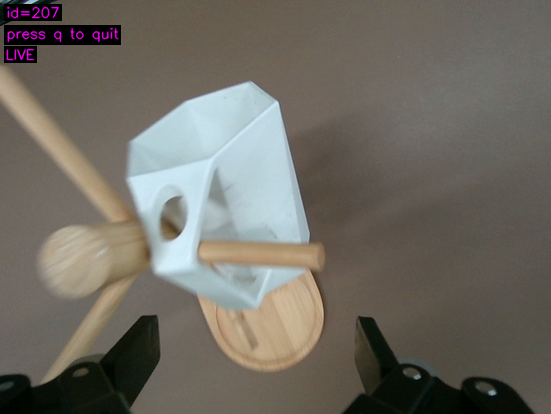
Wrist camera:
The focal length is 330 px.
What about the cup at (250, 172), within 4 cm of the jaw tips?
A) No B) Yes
A) No
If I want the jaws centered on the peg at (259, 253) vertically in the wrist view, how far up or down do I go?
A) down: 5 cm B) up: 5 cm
B) up: 5 cm
